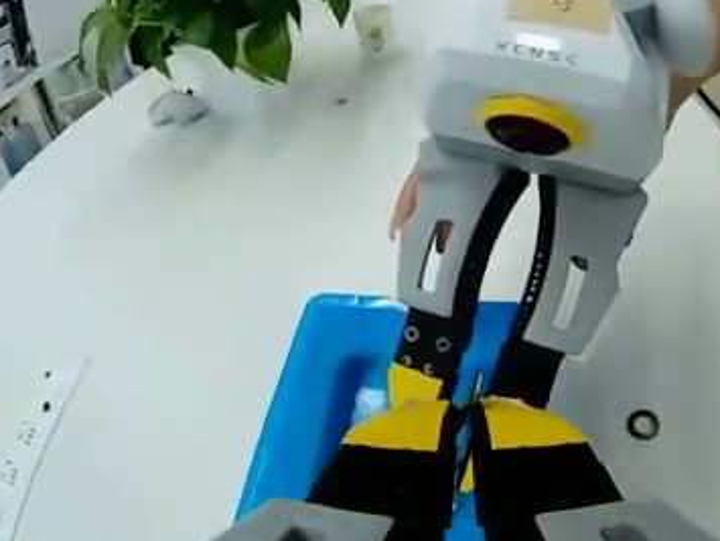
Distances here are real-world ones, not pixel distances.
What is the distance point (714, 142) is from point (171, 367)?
1.835ft

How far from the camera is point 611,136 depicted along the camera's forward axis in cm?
8.7

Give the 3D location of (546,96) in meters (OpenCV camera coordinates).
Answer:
(0.040, -0.038, 0.081)

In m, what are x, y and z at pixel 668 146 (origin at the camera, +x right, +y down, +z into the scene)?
(0.315, -0.122, 0.343)

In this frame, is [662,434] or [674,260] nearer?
[662,434]

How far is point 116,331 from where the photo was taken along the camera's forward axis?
12.49 inches

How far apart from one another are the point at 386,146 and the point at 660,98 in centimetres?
36.1

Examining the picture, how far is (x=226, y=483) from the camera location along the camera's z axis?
0.218 meters

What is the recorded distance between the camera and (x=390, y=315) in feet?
0.741

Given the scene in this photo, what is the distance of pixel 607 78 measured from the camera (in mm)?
72

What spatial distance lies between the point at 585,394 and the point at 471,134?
0.567 feet

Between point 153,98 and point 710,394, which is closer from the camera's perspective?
point 710,394

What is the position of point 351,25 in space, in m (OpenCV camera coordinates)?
(-0.040, -0.531, 0.832)

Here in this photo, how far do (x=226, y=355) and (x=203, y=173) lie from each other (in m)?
0.264

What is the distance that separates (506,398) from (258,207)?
12.41 inches

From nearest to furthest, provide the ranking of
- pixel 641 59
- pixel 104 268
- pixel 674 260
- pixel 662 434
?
pixel 641 59 < pixel 662 434 < pixel 674 260 < pixel 104 268

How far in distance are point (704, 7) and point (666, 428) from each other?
20.9 cm

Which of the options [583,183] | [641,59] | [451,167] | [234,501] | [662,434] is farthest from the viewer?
[234,501]

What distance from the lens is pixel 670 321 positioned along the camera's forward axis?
0.221m

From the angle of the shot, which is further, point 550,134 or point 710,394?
point 710,394

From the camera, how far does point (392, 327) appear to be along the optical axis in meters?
0.233

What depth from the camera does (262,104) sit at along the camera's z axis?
58.3cm

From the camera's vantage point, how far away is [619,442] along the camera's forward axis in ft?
0.601
